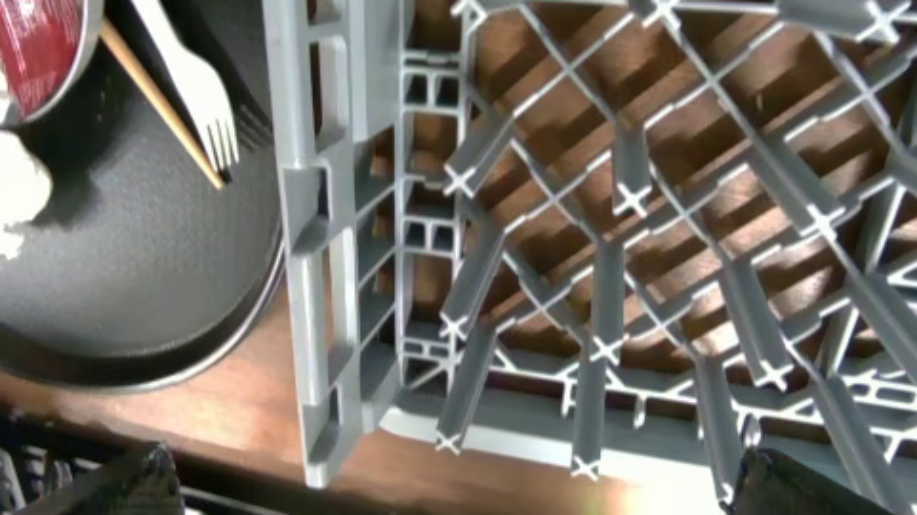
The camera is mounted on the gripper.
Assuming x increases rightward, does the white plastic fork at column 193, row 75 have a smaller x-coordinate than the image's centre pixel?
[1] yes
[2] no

1

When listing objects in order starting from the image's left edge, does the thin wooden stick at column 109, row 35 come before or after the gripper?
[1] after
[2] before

2

